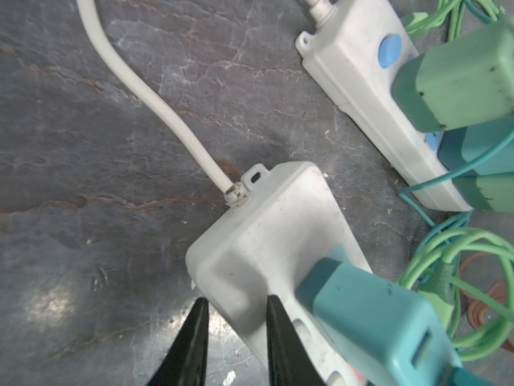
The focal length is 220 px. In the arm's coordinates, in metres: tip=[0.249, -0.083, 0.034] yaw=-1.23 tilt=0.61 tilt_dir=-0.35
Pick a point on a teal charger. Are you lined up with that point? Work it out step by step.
Teal charger: at (373, 321)
Going straight down, the gripper lands at: (233, 311)
Error right in the image: about 0.034 m
Error up in the image: about 0.008 m (measured parallel to the ground, though from here the point appears below the landing spot)
Image right, in the arm's axes = (cos(yaw), sin(yaw)) = (cos(-1.23), sin(-1.23)) = (0.334, -0.942)
Image up, in the arm's axes = (-sin(yaw), cos(yaw)) = (0.942, 0.334)
Move = error right * image right + error up * image up = 0.034 * (0.334, -0.942) + 0.008 * (0.942, 0.334) = (0.019, -0.029) m
New position = tip + move = (0.249, -0.083) + (0.019, -0.029) = (0.268, -0.112) m
Length of the move = sqrt(0.019^2 + (-0.029)^2) = 0.035 m
Lined up (within 0.02 m)? 0.035 >= 0.02, so no
